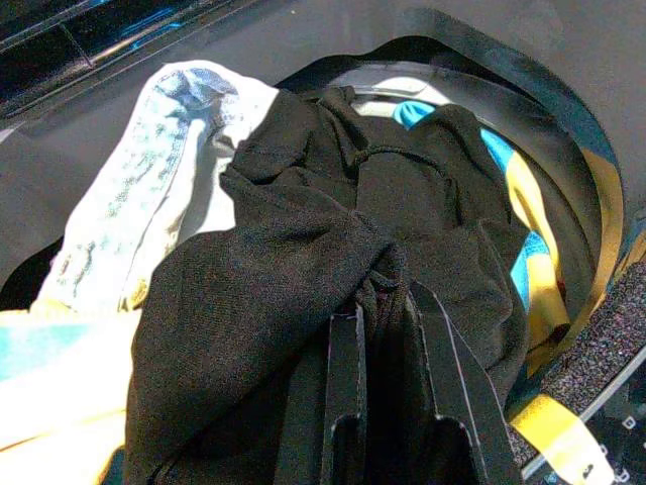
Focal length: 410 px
far object the white patterned cloth at x=151, y=193 vs the black garment at x=304, y=254: the white patterned cloth
camera depth of the spot at pixel x=559, y=184: 284 mm
d_depth(the spot at pixel x=446, y=174, the spot at pixel x=152, y=348): 137 mm
the spot at pixel x=471, y=99 camera range: 321 mm
